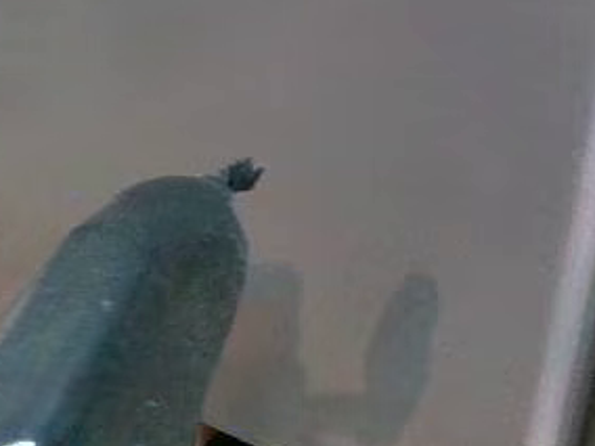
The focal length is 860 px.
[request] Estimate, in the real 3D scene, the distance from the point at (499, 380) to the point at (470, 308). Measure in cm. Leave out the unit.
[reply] 3.0
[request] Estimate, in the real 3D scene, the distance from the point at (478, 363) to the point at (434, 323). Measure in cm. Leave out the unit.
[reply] 2.1
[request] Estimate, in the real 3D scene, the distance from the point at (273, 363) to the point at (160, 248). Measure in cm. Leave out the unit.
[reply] 28.6
